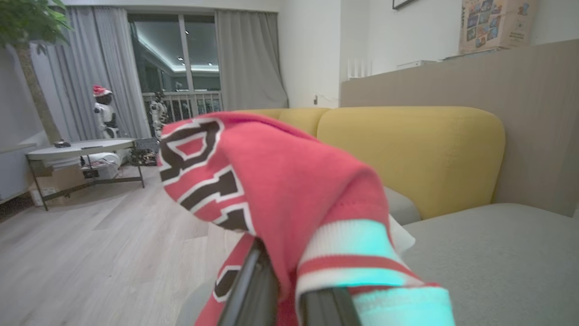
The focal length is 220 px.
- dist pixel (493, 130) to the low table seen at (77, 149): 2.7 m.
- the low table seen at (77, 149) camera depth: 1.8 m.
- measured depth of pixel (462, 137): 0.8 m.
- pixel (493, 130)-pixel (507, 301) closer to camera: Pixel (507, 301).
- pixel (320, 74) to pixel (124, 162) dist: 2.9 m.
